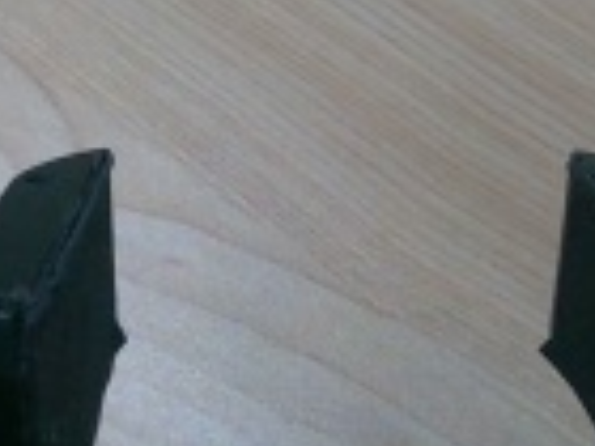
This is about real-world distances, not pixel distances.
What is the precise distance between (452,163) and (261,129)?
3.8 cm

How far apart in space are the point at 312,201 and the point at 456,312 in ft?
0.110

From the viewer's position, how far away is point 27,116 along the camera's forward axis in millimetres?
182

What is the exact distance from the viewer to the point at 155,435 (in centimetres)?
15.4

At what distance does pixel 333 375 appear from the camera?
6.33 inches

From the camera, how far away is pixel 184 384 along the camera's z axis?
0.158m

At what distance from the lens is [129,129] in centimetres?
18.2

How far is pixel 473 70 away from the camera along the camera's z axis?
19.3 centimetres

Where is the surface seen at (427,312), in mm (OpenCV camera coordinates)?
(23, 16, 167)

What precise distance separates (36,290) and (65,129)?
0.370 feet

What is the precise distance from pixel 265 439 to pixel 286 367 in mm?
13

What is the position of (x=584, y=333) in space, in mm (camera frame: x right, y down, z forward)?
(30, 12, 100)

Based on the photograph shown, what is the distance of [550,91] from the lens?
19.2 cm

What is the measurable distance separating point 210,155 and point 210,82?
0.017 meters

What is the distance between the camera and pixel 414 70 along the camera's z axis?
19.2cm

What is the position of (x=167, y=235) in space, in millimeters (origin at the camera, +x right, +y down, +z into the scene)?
(-24, 2, 171)

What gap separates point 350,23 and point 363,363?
0.076 metres

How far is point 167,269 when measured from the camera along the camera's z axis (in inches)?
6.62
